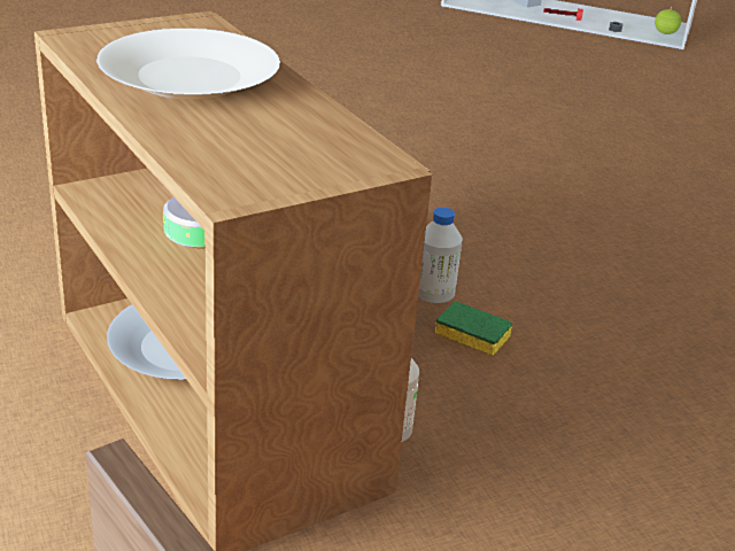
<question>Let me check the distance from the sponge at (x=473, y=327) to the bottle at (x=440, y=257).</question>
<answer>0.12 m.</answer>
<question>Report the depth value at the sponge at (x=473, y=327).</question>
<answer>1.46 m.</answer>
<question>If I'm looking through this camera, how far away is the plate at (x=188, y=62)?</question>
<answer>1.18 m.</answer>
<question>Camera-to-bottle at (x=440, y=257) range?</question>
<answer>1.51 m.</answer>
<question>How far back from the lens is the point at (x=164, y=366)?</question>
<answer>1.34 m.</answer>
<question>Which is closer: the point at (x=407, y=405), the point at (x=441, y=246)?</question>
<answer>The point at (x=407, y=405).</answer>
